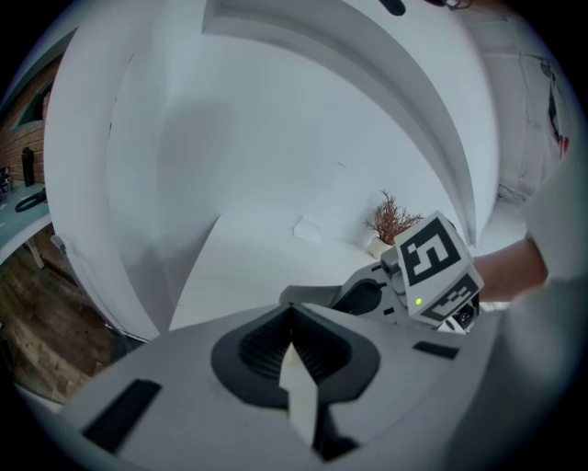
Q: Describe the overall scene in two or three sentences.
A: A wide fisheye view looks past a gripper with black fingers toward a white surface and pale walls. On the right, a person's arm reaches in beside a device carrying black-and-white square markers, with a reddish-brown plant behind it. Wooden flooring and part of a table can be seen at the left.
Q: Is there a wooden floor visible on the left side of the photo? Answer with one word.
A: Yes
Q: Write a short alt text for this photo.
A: A fisheye view over a gripper shows a white surface, a reddish-brown plant and a second hand-held device with black-and-white markers.
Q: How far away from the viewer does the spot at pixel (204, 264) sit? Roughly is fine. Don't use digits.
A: two hundred twenty-three millimetres
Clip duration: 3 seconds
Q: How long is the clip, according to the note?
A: The clip is 3 seconds long.
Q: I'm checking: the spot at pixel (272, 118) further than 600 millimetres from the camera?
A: no
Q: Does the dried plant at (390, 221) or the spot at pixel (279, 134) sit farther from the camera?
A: the dried plant at (390, 221)
